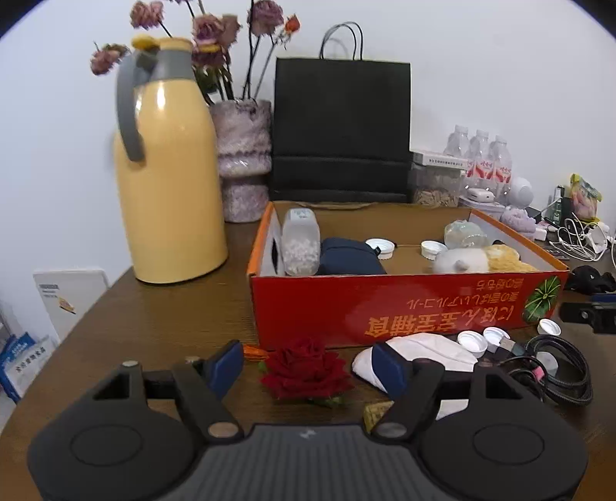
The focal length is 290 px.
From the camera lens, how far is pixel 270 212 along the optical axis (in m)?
0.347

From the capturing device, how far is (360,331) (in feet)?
0.725

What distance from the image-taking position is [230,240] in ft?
1.493

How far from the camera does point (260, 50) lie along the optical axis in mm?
457

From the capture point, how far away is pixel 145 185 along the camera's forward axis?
0.265 metres

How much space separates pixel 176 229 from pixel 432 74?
2.023ft

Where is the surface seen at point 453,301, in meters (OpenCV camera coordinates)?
(0.118, 0.020, 0.213)

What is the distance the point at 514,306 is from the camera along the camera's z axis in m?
0.223

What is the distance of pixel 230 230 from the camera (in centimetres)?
50.2

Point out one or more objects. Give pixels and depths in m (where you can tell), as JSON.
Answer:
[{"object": "white folded cloth", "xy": [423, 353]}, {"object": "dark red artificial rose", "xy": [308, 370], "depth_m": 0.174}, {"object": "open red-and-orange cardboard box", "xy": [385, 305], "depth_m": 0.209}, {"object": "brown wooden table", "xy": [154, 316], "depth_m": 0.268}, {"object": "dark navy fabric pouch", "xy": [352, 255], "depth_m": 0.301}, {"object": "coiled black braided cable", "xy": [558, 370]}]

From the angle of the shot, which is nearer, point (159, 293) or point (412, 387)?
point (412, 387)

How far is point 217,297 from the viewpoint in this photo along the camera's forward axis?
0.303 m

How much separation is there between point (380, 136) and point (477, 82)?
0.346m

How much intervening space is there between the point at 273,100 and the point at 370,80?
0.623ft

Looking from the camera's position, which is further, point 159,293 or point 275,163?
point 275,163

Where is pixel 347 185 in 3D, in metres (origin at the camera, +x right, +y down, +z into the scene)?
(0.071, -0.171, 0.507)

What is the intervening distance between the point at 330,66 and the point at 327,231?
1.015 feet
